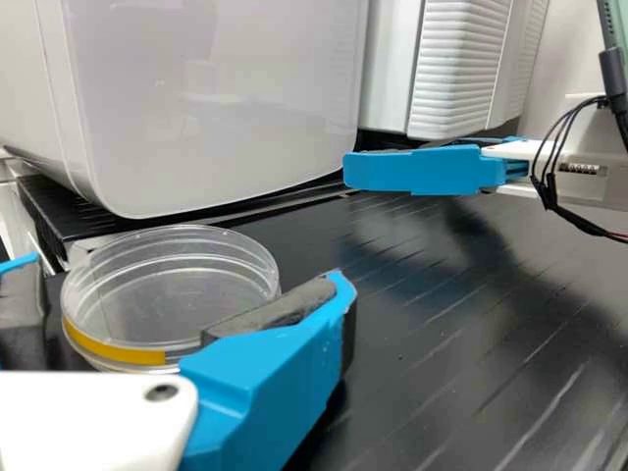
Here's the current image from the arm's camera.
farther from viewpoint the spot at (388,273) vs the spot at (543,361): the spot at (388,273)
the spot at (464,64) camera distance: 17 inches
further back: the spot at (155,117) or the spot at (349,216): the spot at (349,216)
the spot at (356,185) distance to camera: 13 inches
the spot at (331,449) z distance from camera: 6 inches
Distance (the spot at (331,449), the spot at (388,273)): 5 inches
